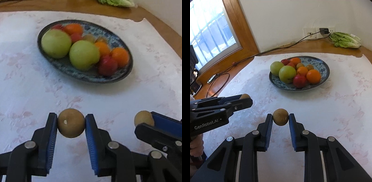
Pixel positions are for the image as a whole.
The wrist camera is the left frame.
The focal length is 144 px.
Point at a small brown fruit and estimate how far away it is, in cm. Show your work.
Location: (71, 123)
Edges: (70, 138), (72, 108)
Size in pixels = √((72 − 70)² + (138 − 108)²) = 30 px
Physical size ≈ 2.5 cm
Depth = focal length × physical size / size in pixels = 144 × 2.5 / 30 = 12.0 cm
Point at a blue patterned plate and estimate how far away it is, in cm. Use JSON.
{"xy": [118, 77], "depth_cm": 21.7}
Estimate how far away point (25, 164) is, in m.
0.063
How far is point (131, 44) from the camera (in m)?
0.318
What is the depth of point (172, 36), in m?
0.466
